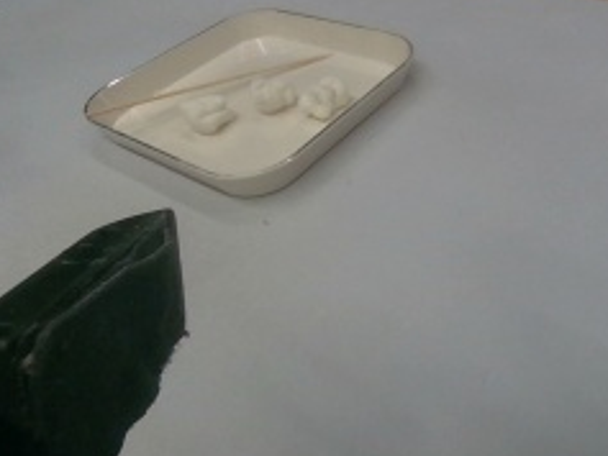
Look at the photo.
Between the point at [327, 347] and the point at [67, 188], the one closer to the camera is the point at [327, 347].
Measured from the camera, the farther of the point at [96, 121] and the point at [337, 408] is the point at [96, 121].
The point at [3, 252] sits 0.28 m from the camera.
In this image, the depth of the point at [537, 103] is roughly 0.28 m.
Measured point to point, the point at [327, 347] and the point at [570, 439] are 0.09 m apart.
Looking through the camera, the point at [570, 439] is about 0.16 m away.
